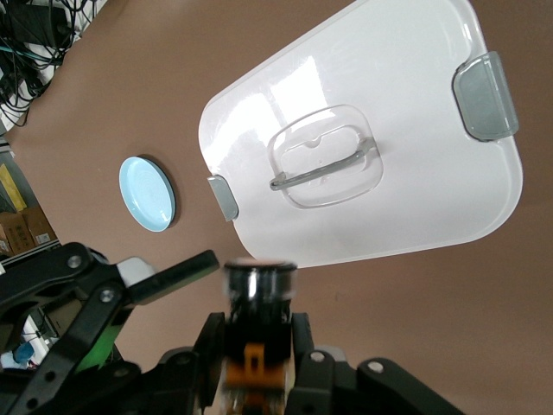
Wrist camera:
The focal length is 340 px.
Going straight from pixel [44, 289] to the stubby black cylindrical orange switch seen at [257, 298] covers 10.1 centimeters.
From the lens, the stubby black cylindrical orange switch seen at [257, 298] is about 14.4 centimeters away.
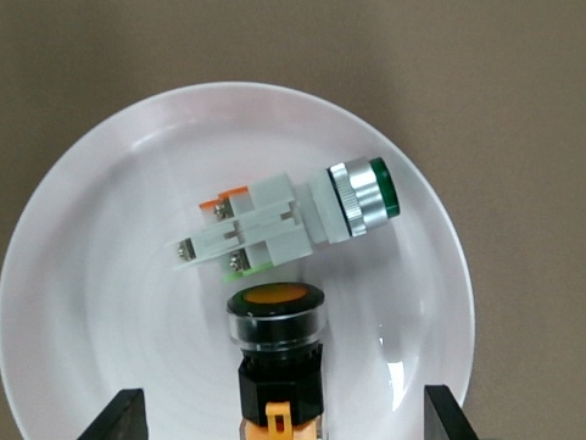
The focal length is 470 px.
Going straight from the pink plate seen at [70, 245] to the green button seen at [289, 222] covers 10.1 centimeters.
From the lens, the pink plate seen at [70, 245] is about 20.1 centimeters away.
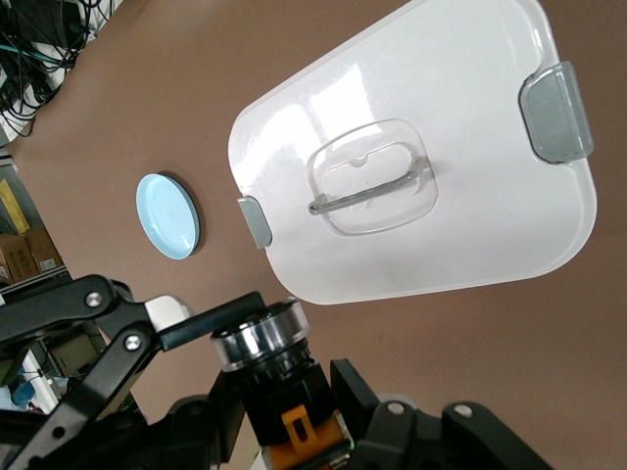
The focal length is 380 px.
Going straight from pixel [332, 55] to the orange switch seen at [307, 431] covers 30.9 centimeters.
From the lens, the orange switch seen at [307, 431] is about 13.2 centimeters away.
